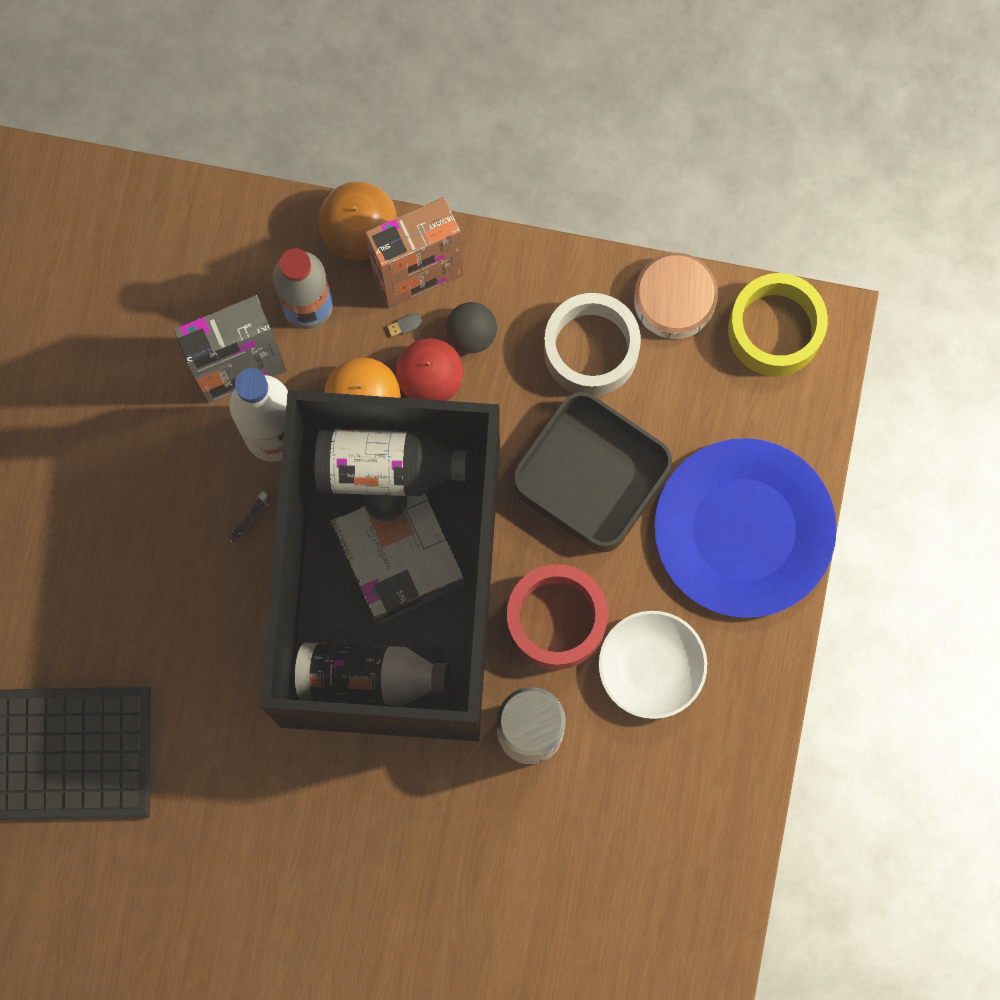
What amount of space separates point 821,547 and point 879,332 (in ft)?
2.808

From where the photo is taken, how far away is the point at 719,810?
2544 mm

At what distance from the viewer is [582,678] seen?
256.8cm

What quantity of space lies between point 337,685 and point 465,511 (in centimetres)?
23.2

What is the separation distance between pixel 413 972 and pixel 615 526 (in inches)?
19.35

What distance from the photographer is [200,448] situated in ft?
8.565

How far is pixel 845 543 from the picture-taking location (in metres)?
3.320

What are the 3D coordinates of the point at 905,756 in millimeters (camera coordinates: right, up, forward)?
(522, -330, 3271)

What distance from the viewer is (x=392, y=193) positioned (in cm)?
340.5

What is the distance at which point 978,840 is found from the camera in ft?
10.669

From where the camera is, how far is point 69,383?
2.623m

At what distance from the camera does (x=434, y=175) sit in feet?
11.183

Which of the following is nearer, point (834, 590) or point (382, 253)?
point (382, 253)

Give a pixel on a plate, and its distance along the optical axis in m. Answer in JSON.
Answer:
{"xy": [745, 527], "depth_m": 2.590}

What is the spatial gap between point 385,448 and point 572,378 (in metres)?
0.233

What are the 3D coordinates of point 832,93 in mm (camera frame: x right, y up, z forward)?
(448, 548, 3427)

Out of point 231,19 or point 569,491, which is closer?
point 569,491

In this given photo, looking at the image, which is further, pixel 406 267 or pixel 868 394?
pixel 868 394
